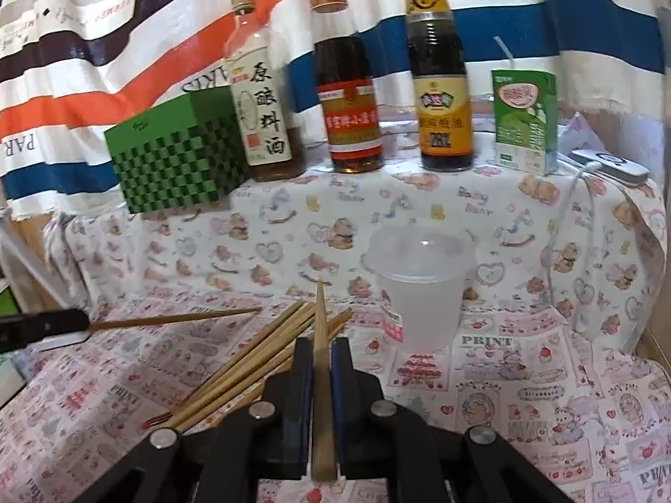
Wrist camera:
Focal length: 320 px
Operator: Assuming the translucent plastic cup stays put, should the green drink carton @ (525, 96) be carried down or up in the picture to reach it?
A: down
B: up
Robot: A
Operator: Would moving the green drink carton @ (525, 96) left or right bring it to the horizontal centre of the image?
A: left
B: right
Robot: A
Operator: Is the green drink carton @ (525, 96) to the right of the translucent plastic cup or to the left of it, in the image?
A: left
B: right
Robot: B
